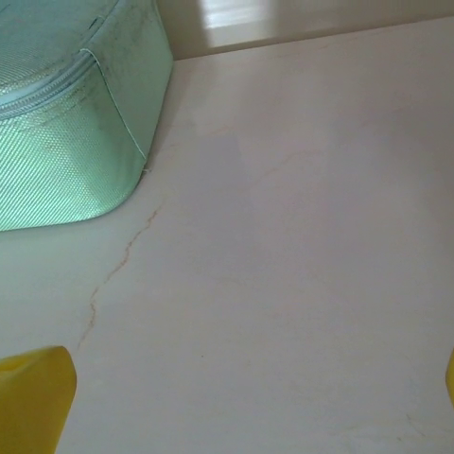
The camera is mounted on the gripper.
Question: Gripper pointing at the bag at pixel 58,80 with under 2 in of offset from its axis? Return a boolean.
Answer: false

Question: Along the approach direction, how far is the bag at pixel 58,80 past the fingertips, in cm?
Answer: 13.8 cm

